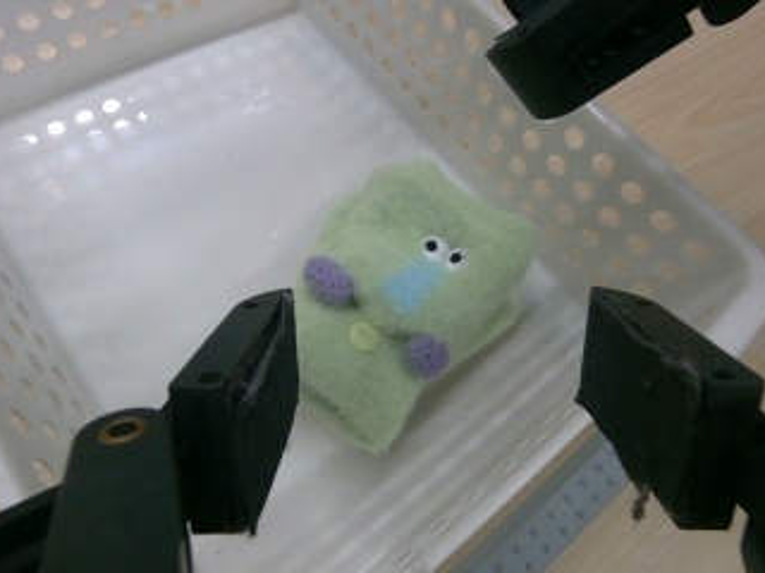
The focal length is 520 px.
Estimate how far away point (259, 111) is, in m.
0.274
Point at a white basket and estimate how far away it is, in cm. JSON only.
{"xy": [135, 137], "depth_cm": 25.7}
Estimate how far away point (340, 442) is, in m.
0.206
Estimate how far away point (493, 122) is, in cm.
23.1
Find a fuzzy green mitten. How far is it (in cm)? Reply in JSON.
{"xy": [421, 256], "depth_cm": 20.1}
